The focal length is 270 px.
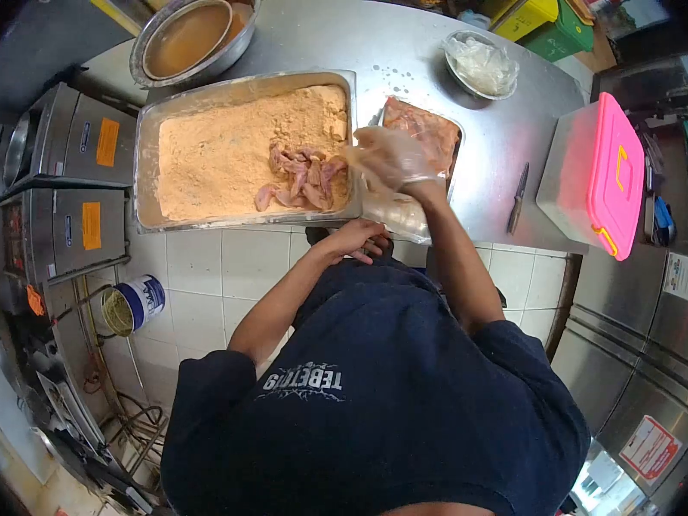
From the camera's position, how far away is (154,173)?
0.519 meters

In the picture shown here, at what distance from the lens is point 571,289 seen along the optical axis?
1.364m

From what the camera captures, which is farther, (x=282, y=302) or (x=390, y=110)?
(x=390, y=110)

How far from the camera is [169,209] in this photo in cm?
56.0

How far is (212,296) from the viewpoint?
4.603 feet

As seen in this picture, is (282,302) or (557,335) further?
(557,335)

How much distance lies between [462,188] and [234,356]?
63.0 cm

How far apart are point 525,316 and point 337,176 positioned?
172.9 cm

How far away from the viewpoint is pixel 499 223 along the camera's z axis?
63.1 centimetres

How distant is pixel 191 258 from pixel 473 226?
56.82 inches

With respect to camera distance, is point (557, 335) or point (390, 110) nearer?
point (390, 110)

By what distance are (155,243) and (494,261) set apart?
2.115 metres

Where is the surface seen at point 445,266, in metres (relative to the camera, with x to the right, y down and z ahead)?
(0.138, 0.012, 0.345)

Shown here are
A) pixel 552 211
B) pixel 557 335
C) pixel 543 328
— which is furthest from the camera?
pixel 543 328

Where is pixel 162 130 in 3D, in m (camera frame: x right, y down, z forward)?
(-0.465, -0.330, 0.507)

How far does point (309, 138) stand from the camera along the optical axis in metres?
0.534

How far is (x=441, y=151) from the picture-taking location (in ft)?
1.717

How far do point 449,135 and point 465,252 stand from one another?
1.100 feet

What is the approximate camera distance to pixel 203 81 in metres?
0.534

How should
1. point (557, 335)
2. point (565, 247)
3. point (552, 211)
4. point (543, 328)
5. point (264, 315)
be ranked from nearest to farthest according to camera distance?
point (264, 315) < point (552, 211) < point (565, 247) < point (557, 335) < point (543, 328)

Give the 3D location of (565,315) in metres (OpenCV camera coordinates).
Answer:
(1.588, 0.407, 1.379)

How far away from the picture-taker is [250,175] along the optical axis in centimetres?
56.9

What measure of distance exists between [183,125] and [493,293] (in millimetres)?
769
